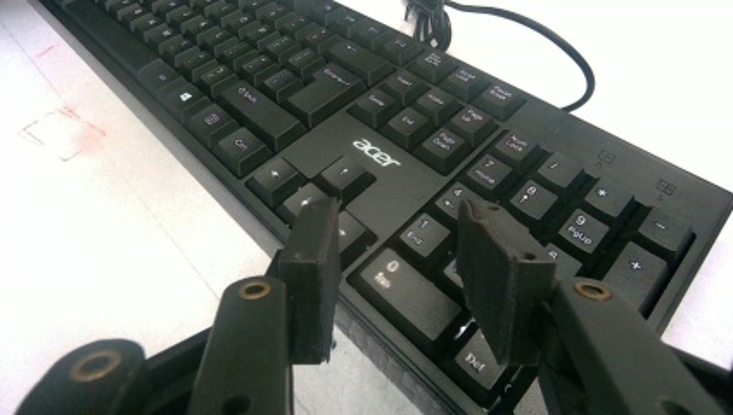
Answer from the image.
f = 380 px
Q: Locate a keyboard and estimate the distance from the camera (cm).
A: 363,130, 16cm
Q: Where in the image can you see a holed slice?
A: I don't see a holed slice.
